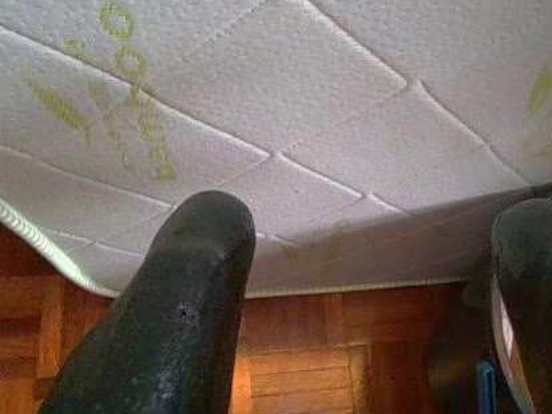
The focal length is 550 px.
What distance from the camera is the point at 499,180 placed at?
17.17 inches

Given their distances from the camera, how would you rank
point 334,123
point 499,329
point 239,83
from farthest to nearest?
point 499,329 > point 334,123 > point 239,83

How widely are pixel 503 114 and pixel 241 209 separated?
11.57 inches

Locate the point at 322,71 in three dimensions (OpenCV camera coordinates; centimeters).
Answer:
(2.5, -7.3, 29.1)

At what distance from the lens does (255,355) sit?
70.0 centimetres

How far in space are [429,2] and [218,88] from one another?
0.120 meters

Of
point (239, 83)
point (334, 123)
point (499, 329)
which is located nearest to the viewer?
point (239, 83)

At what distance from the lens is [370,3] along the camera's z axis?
0.246 metres

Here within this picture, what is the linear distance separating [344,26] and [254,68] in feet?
0.176

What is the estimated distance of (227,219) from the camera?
0.302ft

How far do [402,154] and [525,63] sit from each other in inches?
4.35

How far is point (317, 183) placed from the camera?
0.416 m

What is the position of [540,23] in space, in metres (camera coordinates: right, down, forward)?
(0.136, -0.095, 0.264)

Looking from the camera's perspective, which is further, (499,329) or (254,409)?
(254,409)

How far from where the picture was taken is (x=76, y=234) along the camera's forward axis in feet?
1.594

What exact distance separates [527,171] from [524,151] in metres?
0.038

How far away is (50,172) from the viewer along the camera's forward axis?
381 mm

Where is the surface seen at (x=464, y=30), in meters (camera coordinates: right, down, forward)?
(0.095, -0.090, 0.265)

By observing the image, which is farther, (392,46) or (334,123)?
(334,123)

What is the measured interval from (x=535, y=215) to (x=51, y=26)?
0.236 meters

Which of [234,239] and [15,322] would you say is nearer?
[234,239]

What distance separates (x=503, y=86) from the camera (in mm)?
314

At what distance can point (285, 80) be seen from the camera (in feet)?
0.974
